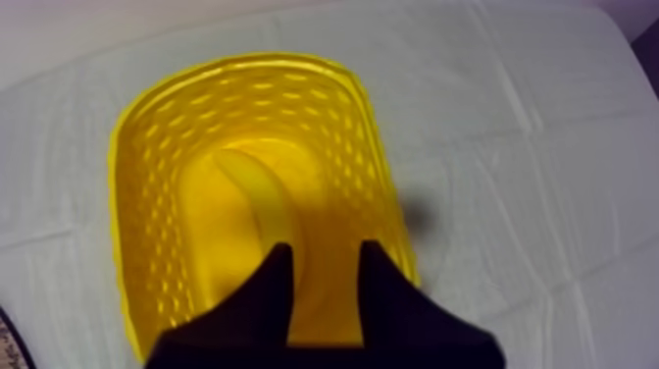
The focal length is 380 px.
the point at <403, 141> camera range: 35.9cm.
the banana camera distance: 32.6cm.
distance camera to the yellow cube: Not in this picture.
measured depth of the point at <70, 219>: 30.2cm.
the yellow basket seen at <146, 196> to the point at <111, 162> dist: 4.9cm.
